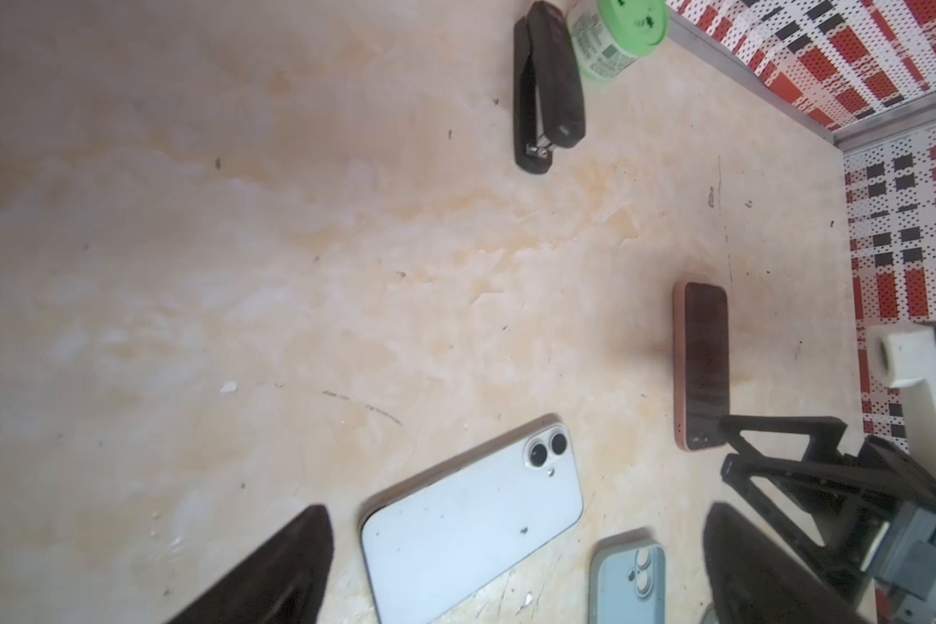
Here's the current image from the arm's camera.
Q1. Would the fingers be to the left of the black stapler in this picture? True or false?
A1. True

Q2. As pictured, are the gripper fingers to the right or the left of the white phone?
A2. Right

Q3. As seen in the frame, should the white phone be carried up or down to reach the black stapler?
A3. Up

